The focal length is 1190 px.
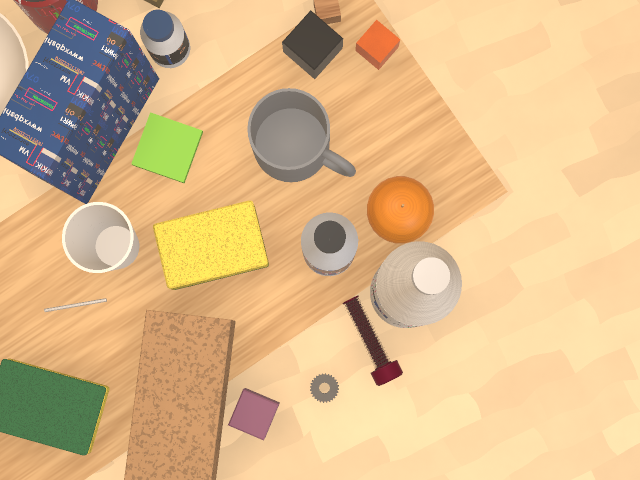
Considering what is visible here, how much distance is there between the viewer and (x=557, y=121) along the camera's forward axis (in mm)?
1276

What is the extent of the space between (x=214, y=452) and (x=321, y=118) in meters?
0.358

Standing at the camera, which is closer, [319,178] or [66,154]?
[66,154]

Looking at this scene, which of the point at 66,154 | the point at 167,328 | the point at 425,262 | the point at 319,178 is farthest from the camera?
the point at 319,178

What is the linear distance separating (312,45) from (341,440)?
41.4 centimetres

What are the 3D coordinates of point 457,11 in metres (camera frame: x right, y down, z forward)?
(0.149, -0.247, 1.287)

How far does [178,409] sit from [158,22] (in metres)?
0.387

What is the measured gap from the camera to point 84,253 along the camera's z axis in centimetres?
121.2

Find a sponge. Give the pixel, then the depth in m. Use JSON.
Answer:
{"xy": [50, 406], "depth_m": 1.224}

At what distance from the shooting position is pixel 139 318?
125.7 centimetres

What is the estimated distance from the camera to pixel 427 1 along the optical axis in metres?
1.288

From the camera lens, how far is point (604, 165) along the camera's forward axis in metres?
1.272

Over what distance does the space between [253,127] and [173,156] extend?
10.1 cm

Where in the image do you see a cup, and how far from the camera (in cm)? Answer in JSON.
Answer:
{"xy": [99, 238], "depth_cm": 126.1}

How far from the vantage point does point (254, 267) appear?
4.022 feet

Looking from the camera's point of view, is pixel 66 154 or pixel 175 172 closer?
pixel 66 154

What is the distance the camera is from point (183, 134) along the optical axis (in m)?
1.265

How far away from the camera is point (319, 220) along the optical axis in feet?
3.745

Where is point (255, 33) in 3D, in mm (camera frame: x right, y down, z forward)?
(-70, -223, 1285)
